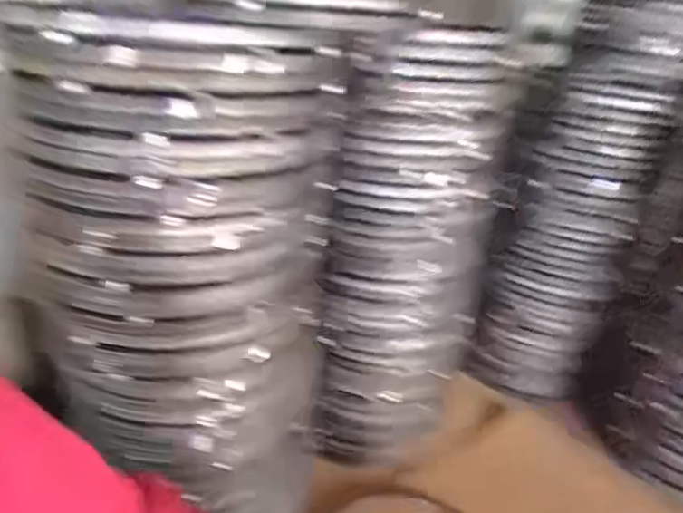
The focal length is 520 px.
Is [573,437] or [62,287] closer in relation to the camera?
[62,287]

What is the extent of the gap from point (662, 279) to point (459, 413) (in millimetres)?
632

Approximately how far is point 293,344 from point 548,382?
0.93 m

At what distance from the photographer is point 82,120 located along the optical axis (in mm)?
546

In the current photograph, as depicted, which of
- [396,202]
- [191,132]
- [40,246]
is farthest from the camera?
[396,202]

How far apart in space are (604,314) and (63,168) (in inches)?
47.48

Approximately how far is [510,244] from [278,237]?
835 millimetres

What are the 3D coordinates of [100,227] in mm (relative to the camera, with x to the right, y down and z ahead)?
(-265, -32, 570)

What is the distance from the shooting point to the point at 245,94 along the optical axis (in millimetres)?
520

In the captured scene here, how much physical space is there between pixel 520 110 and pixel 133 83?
90.0 cm

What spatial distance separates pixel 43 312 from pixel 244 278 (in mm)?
246

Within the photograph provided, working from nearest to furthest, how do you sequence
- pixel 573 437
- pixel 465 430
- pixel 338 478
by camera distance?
pixel 338 478 < pixel 573 437 < pixel 465 430

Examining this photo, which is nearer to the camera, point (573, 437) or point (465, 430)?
point (573, 437)

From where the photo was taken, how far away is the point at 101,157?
0.54 metres

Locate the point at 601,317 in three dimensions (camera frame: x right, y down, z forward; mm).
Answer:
(640, 151, 1284)

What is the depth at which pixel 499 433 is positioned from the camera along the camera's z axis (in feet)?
4.65

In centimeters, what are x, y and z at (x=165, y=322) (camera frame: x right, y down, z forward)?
(-20.8, 7.8, 61.4)

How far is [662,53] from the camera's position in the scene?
116.0cm

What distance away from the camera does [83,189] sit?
0.56 m

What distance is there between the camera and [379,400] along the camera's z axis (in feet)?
3.63

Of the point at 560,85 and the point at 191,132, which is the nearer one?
the point at 191,132

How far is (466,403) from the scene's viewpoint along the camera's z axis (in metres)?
1.47

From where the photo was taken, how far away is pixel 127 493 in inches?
9.64
